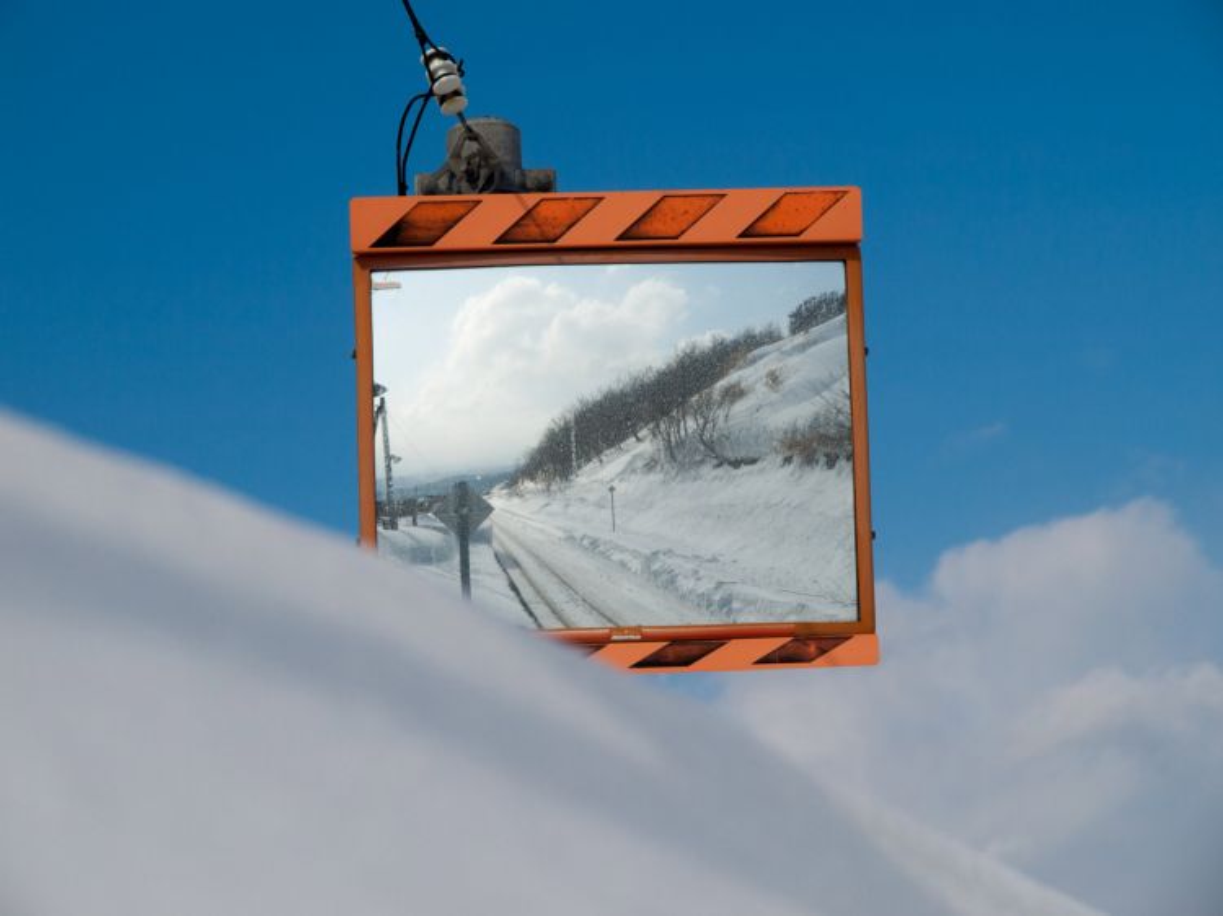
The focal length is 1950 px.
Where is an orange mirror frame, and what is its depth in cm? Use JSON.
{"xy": [640, 242], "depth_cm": 243.6}
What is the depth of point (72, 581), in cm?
107.8
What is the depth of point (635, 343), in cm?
244.8
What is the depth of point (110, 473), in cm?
111.0
